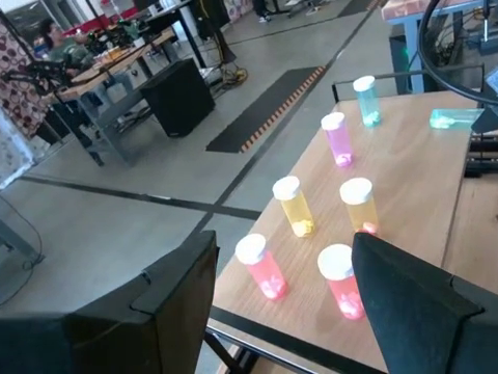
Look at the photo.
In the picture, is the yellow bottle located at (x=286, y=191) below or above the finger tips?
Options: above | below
above
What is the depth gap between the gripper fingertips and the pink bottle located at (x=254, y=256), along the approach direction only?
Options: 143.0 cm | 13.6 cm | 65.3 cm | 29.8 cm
13.6 cm
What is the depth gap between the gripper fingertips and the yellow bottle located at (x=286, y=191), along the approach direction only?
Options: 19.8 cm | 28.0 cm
19.8 cm
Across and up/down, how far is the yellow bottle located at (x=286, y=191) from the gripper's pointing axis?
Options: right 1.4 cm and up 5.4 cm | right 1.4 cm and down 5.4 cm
right 1.4 cm and down 5.4 cm
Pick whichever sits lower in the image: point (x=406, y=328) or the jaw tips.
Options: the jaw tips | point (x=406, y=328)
point (x=406, y=328)
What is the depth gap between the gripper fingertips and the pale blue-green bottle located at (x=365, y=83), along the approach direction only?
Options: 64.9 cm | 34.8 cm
34.8 cm
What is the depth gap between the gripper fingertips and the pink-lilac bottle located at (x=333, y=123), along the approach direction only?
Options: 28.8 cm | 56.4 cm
28.8 cm
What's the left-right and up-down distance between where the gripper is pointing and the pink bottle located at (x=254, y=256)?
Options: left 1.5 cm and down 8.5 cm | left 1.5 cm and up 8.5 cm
left 1.5 cm and down 8.5 cm
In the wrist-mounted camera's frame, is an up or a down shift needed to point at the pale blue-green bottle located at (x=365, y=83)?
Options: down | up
up
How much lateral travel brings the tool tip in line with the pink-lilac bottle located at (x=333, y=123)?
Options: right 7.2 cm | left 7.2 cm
right 7.2 cm
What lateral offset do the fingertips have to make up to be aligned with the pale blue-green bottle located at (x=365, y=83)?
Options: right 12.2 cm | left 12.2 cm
right 12.2 cm
